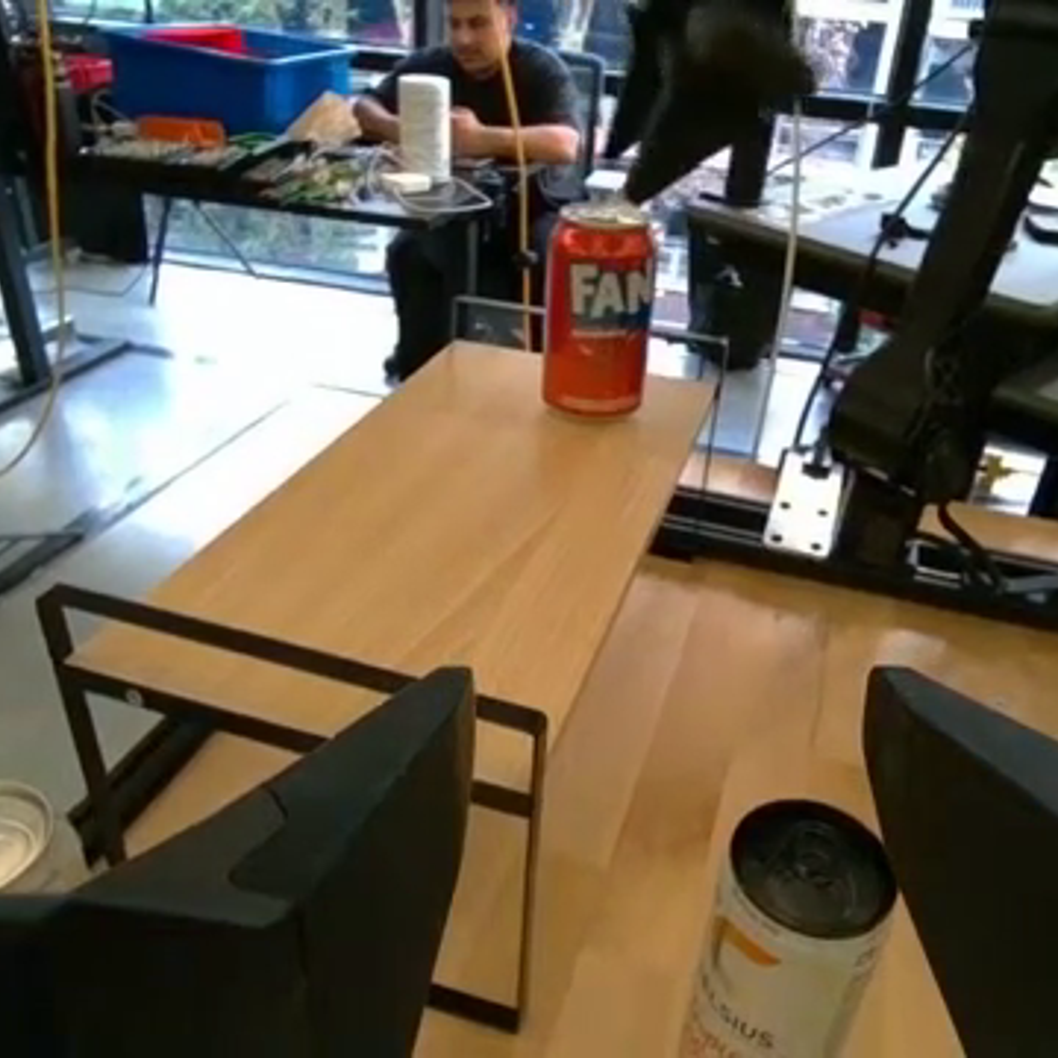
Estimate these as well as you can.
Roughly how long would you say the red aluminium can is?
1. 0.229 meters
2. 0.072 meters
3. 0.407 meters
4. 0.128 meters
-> 4. 0.128 meters
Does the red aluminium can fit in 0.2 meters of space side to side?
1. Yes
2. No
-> 1. Yes
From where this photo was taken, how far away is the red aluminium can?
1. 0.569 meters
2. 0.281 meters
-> 1. 0.569 meters
